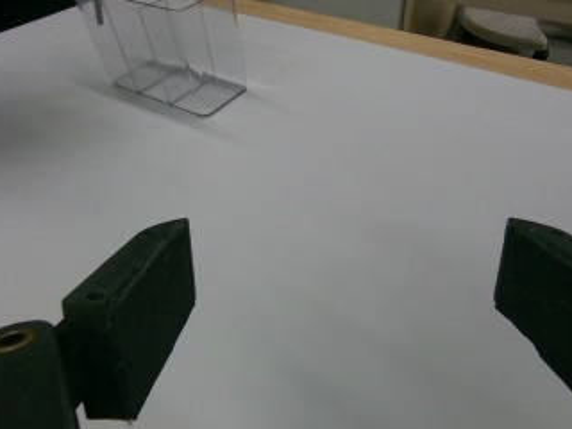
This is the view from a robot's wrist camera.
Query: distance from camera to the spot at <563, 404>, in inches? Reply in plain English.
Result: The spot at <563, 404> sits 6.1 in from the camera.
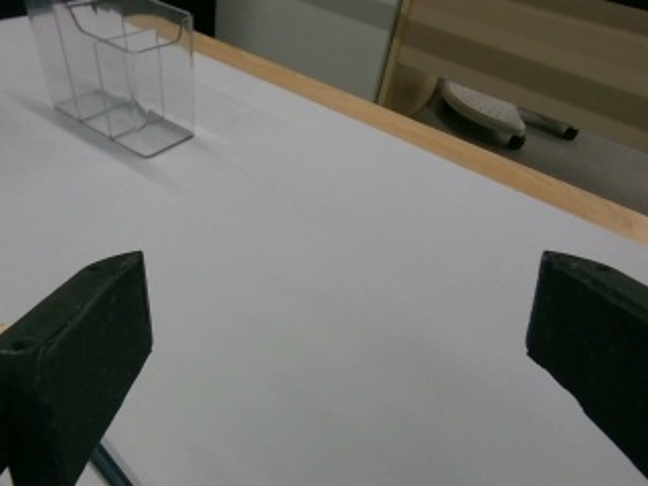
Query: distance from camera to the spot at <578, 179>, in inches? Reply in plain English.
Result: The spot at <578, 179> sits 66.2 in from the camera.
